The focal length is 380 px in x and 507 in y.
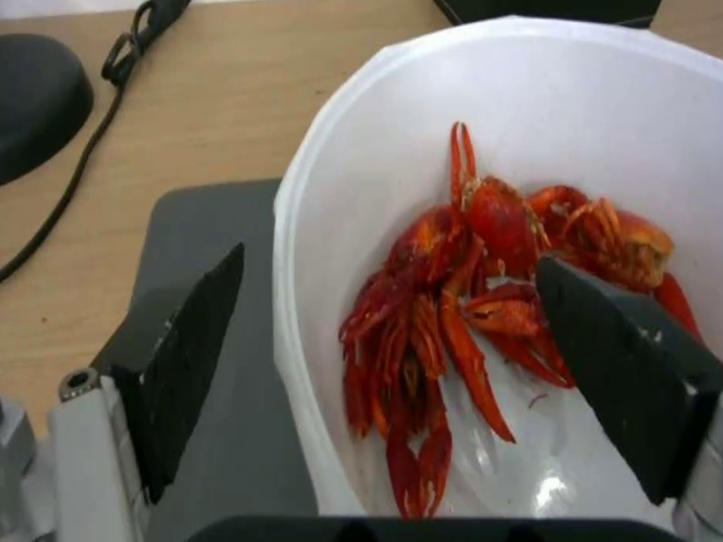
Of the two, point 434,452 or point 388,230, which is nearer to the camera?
point 434,452

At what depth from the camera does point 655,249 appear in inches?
7.50

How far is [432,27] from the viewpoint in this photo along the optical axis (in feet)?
1.311

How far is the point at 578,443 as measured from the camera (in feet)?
0.604

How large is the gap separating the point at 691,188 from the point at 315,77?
28.5 cm

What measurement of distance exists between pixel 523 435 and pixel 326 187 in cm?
12.9

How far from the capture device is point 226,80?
13.89 inches

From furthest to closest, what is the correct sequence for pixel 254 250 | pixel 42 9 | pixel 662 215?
pixel 42 9, pixel 254 250, pixel 662 215

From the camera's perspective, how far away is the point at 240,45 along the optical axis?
38.7 centimetres

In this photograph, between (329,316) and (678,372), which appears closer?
(678,372)

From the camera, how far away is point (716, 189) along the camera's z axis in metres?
0.182

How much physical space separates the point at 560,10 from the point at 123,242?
0.399m

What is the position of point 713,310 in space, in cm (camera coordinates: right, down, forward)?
(17.0, 1.4, 18.5)

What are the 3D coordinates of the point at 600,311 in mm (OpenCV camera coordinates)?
(60, 8, 96)

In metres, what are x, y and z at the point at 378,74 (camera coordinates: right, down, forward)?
(0.008, -0.070, 0.181)

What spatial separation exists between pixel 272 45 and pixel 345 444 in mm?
325

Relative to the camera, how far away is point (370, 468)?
17.4 centimetres

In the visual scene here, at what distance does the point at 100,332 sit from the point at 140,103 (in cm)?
18.8

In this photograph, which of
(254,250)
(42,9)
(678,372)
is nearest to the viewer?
(678,372)

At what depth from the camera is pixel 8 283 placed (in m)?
0.238

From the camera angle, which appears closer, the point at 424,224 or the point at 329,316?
the point at 329,316

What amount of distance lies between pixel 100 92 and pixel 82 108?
3.1cm

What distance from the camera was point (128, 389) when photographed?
0.078 m
